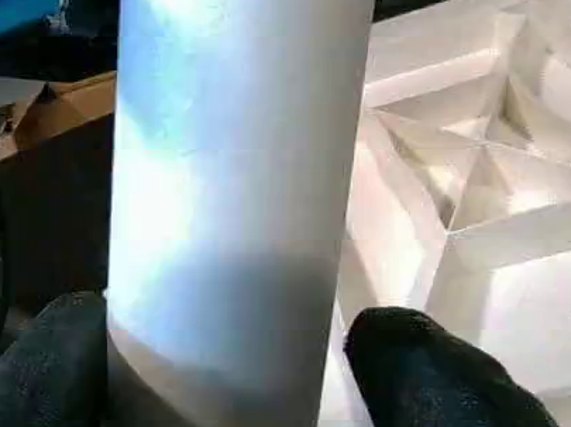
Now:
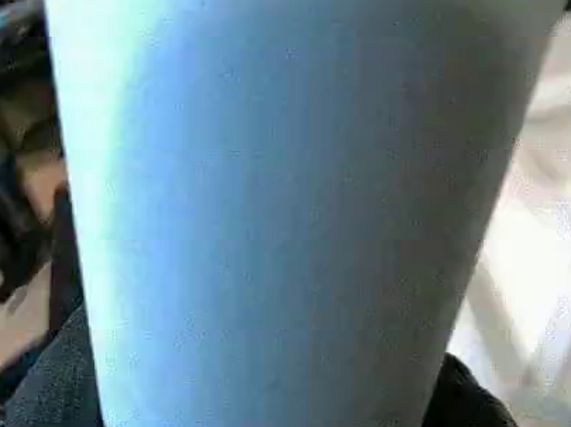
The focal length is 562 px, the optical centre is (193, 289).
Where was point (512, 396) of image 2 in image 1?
hidden
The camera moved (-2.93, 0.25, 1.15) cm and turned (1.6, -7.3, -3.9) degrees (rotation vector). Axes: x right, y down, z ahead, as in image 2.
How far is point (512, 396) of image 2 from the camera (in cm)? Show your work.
Match in image 1: hidden, so can't triangulate
Depth ≈ 25.3 cm
